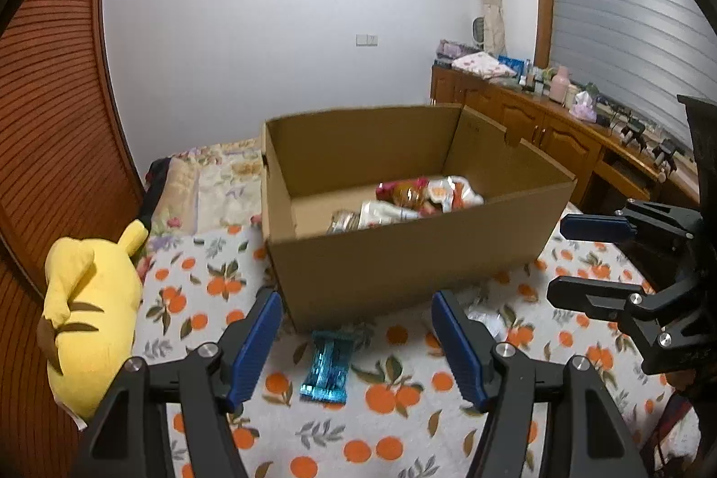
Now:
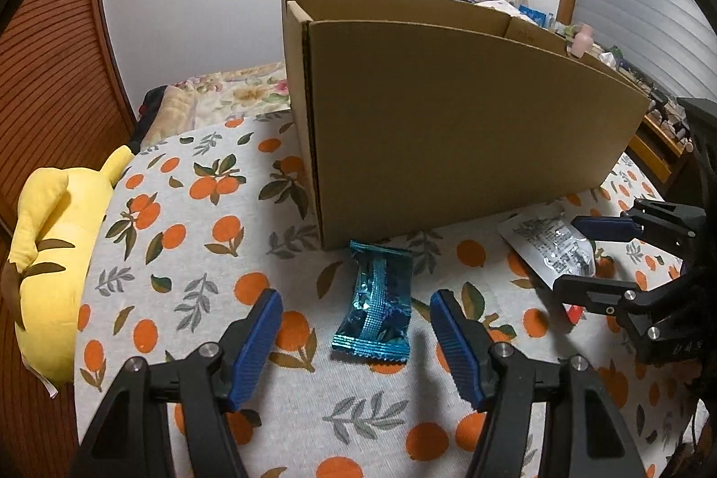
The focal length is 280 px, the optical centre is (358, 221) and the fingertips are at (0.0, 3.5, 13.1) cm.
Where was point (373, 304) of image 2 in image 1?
[322, 369]
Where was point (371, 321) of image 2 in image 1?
[321, 379]
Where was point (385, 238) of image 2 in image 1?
[338, 326]
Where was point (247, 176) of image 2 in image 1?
[246, 279]
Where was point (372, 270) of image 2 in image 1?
[324, 350]
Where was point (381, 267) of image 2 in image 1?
[330, 348]
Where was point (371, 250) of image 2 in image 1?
[325, 336]
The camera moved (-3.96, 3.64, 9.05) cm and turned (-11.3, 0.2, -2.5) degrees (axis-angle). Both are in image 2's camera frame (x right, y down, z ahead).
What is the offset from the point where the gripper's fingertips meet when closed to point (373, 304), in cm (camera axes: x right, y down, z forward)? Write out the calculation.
In image 1: (322, 369)
Lens distortion: too large to triangulate
Depth by eye: about 12.3 cm
Right of the camera: about 0.7 cm
Down from the camera: about 3.8 cm
Offset = (right, down, depth) - fingertips = (0.7, 3.8, 12.3) - (0.0, 3.5, 13.1) = (0.7, 0.3, -0.8) cm
Between the fingers? yes
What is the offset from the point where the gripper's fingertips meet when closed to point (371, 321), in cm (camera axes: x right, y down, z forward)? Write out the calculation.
In image 1: (321, 379)
Lens distortion: too large to triangulate
Depth by eye: about 12.0 cm
Right of the camera: about 0.6 cm
Down from the camera: about 4.5 cm
Offset = (right, down, depth) - fingertips = (0.6, 4.5, 12.0) - (0.0, 3.5, 13.1) = (0.6, 1.0, -1.1) cm
Between the fingers? yes
